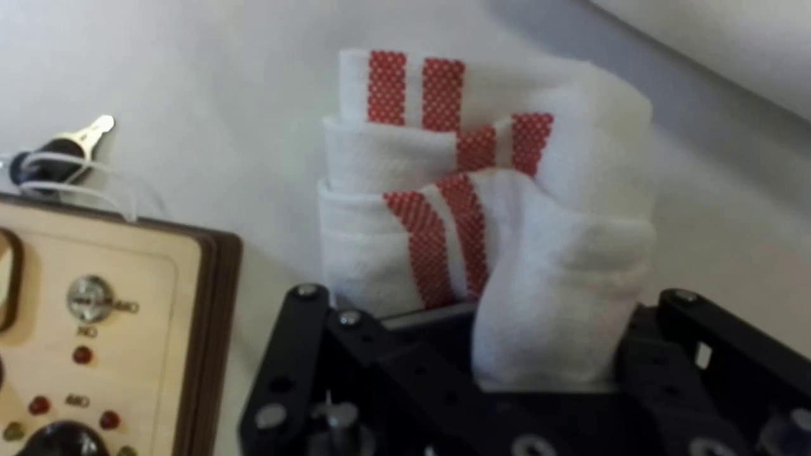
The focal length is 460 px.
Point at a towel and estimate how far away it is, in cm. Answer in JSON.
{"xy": [570, 184], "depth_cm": 11.1}
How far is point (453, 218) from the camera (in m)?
0.13
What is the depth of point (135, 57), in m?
0.17
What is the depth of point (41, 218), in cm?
14.7
